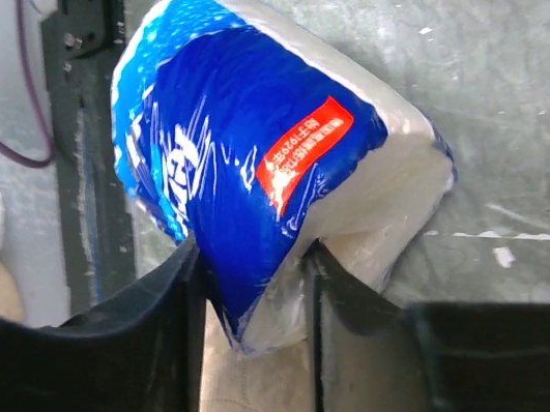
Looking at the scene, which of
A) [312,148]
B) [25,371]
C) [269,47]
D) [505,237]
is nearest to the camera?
[25,371]

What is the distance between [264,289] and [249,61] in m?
0.066

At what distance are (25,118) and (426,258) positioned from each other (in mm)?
415

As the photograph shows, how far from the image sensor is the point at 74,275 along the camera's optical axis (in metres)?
0.384

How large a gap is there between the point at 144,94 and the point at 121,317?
0.275 ft

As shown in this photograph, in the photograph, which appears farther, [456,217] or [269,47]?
[456,217]

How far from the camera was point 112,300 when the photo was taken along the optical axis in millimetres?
85

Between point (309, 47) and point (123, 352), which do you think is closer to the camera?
point (123, 352)

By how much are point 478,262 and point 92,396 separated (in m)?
0.171

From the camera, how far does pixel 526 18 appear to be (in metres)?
0.158

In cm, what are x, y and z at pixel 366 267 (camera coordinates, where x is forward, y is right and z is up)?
(14.9, 3.3, -2.2)

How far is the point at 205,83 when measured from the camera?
0.396 ft

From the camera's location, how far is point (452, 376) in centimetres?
4.0

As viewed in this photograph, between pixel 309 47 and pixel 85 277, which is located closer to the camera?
pixel 309 47

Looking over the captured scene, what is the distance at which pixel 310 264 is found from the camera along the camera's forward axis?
118 mm

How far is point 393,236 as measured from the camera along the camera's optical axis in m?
0.154

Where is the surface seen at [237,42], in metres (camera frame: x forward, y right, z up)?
(0.126, -0.012, 0.051)

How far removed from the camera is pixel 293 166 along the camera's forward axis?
102 mm

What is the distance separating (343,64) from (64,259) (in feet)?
1.188

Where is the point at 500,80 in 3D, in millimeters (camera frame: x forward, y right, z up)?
(166, 94, 52)

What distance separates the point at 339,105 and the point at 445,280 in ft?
0.388

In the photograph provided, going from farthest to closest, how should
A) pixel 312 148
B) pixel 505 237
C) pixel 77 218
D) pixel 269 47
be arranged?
pixel 77 218 > pixel 505 237 > pixel 269 47 > pixel 312 148

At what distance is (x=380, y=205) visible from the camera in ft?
0.442
